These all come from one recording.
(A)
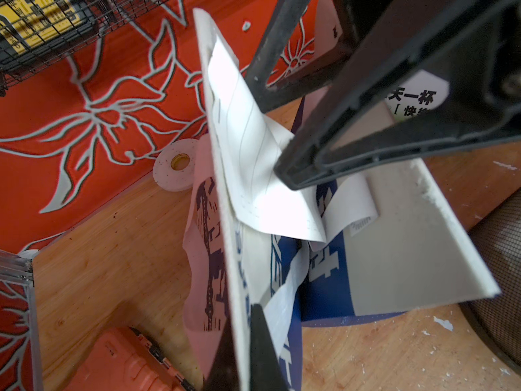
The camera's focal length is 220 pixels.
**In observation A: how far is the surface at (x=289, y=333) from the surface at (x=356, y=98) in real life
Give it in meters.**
0.144 m

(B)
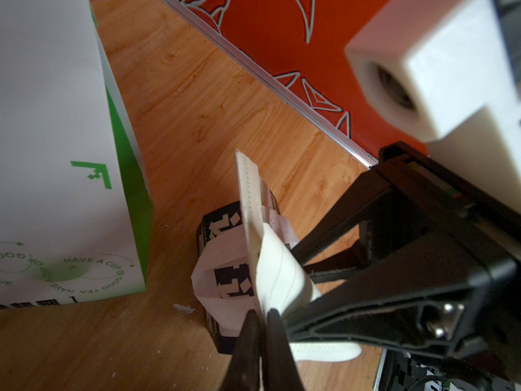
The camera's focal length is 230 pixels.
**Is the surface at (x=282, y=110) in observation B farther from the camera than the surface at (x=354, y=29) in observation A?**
yes

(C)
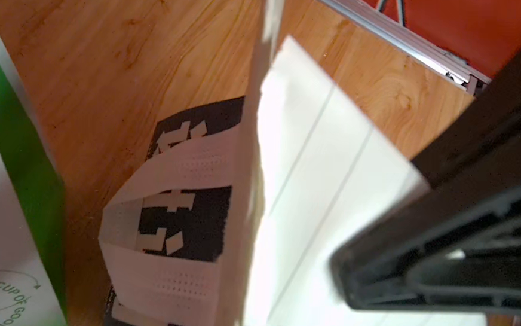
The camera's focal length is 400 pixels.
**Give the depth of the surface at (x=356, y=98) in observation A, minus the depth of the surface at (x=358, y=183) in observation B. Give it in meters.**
-0.065 m

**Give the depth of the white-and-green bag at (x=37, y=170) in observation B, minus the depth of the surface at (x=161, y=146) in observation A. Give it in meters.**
-0.343 m

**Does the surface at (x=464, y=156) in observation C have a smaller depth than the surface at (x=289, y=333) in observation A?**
yes

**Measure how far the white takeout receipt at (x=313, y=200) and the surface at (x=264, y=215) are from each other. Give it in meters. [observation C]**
0.011 m

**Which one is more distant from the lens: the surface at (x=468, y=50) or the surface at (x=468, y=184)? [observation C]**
the surface at (x=468, y=50)

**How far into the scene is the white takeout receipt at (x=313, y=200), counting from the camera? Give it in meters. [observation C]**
0.084 m

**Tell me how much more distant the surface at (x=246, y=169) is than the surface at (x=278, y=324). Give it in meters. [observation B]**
0.029 m

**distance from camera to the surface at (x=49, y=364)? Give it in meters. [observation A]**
0.320 m

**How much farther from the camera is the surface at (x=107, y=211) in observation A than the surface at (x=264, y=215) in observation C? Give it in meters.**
0.351 m

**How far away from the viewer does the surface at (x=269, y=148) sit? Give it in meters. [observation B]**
0.411 m

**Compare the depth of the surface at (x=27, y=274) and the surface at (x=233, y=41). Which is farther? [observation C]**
the surface at (x=233, y=41)

